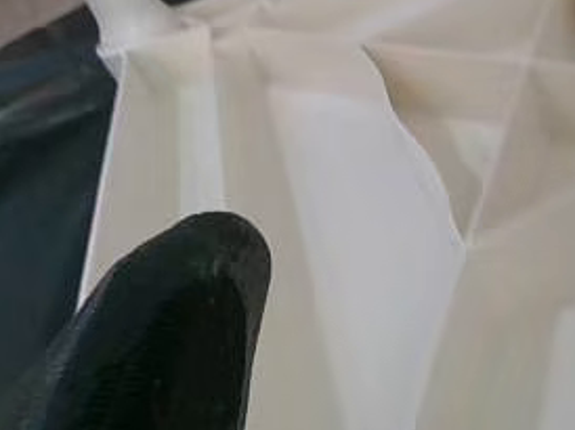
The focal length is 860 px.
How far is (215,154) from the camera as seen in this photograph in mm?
325

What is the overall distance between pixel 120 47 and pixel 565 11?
9.58 inches

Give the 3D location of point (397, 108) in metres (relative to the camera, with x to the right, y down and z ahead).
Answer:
(0.041, -0.040, 0.313)

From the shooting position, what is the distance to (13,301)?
0.353m

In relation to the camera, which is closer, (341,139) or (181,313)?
(181,313)

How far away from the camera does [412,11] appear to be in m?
0.386

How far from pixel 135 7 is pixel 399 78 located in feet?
0.622

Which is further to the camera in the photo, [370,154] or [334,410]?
[370,154]

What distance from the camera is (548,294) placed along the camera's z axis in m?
0.204

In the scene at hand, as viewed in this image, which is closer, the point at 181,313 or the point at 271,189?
the point at 181,313

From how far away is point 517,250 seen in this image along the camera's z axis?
0.656 ft

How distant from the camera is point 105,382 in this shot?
0.232 feet

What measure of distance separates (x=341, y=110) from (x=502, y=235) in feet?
0.474

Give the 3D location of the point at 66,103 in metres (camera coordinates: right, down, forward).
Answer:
(-0.123, -0.064, 0.503)

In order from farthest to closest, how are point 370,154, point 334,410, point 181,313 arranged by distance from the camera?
point 370,154 > point 334,410 > point 181,313

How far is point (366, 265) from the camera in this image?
0.250 metres

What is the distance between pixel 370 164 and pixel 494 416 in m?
0.121

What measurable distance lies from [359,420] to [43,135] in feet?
1.071

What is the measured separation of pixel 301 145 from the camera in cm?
32.8

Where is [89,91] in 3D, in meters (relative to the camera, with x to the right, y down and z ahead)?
(-0.110, -0.071, 0.500)

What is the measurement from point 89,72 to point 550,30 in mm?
323

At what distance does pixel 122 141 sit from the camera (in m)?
0.358

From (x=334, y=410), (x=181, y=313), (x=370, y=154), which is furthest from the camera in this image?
(x=370, y=154)
